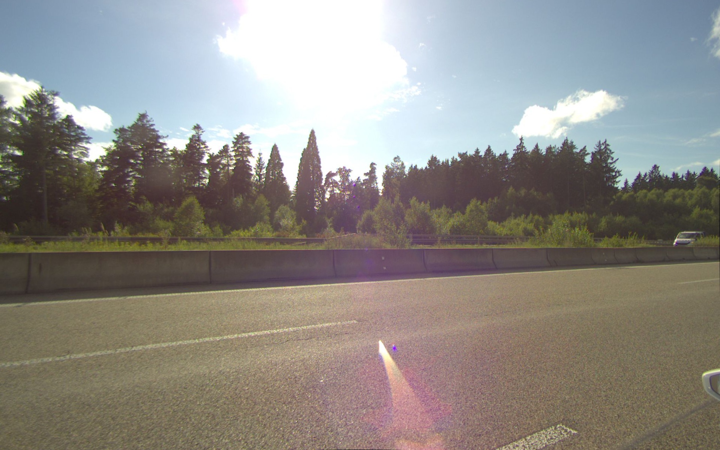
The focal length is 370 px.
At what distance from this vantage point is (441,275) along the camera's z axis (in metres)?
11.7

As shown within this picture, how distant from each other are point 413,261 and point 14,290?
10281mm

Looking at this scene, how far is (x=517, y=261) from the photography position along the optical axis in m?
15.4

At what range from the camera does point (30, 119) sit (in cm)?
5290

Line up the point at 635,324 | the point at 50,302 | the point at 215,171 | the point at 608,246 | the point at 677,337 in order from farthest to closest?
the point at 215,171, the point at 608,246, the point at 50,302, the point at 635,324, the point at 677,337

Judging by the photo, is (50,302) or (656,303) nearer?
(50,302)

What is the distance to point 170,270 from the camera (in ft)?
29.5

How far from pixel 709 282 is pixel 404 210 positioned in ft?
114

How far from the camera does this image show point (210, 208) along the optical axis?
62.4 meters

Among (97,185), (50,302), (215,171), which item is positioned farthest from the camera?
(215,171)

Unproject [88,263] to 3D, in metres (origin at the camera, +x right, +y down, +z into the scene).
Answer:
(-6.08, 0.77, 8.17)

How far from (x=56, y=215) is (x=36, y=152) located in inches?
419

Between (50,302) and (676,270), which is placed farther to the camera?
(676,270)

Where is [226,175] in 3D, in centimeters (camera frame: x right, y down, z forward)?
(-2846, -1050, 7698)

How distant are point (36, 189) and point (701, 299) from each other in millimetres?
73218

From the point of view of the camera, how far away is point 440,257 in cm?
1345

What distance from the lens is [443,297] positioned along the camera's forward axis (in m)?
8.03

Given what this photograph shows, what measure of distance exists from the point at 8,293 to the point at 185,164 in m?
69.8

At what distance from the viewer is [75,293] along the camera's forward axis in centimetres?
745

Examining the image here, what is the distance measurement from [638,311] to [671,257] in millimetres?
20416

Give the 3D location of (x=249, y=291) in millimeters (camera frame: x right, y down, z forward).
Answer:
(-2509, 1348, 8180)

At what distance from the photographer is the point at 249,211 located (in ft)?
221

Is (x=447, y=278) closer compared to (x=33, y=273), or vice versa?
(x=33, y=273)
